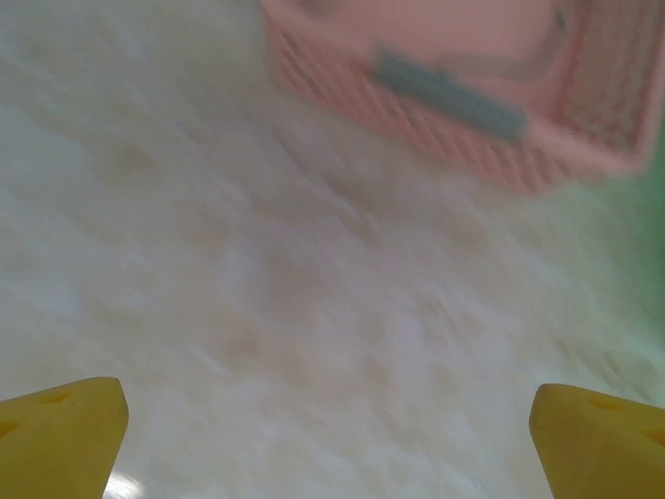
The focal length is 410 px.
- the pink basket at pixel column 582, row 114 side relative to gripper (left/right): Right
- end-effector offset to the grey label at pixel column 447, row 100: Right 56 millimetres; up 52 millimetres; forward 136 millimetres
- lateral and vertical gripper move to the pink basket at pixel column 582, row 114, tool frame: Right 166 millimetres; up 37 millimetres
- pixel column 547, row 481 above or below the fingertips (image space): Below
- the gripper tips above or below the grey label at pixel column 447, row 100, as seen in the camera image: Below
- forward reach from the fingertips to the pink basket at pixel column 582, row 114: 211 millimetres
